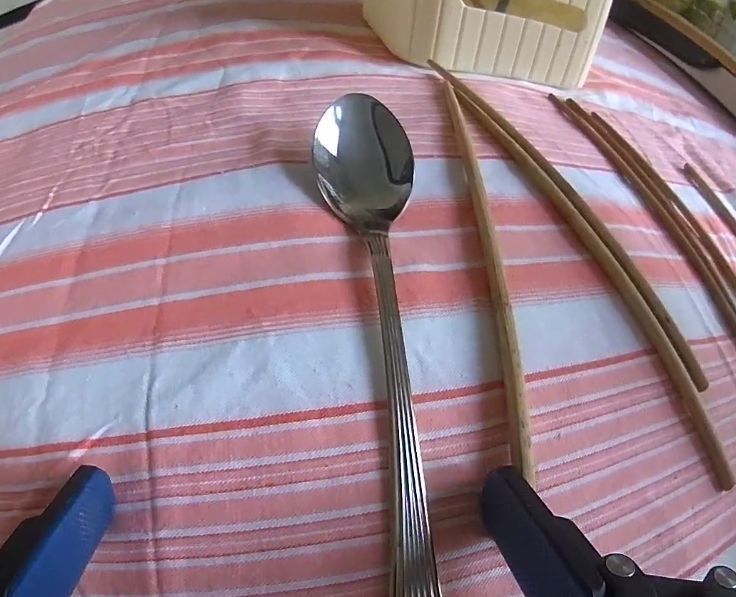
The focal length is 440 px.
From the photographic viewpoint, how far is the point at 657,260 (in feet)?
0.583

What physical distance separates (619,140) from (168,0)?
407 millimetres

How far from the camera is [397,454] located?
11.1cm

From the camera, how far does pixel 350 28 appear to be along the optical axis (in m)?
0.286

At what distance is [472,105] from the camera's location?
0.221 metres

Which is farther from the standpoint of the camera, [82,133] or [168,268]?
[82,133]

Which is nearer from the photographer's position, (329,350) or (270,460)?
(270,460)

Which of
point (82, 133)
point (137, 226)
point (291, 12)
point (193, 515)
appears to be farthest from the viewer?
point (291, 12)

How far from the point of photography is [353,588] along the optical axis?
88mm

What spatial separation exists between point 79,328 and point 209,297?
0.147 feet

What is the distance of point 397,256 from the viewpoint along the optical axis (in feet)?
0.500

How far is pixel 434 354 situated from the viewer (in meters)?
0.131

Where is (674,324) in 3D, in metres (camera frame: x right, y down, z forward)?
(0.126, 0.006, 0.148)

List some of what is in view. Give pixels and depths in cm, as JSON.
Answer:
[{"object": "spoon", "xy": [388, 332], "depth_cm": 13.3}]

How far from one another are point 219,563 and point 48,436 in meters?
0.062

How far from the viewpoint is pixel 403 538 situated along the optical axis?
3.82 inches

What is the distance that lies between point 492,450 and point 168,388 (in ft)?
0.305

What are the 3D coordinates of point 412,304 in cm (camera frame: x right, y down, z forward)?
(1.4, 0.2, 14.1)
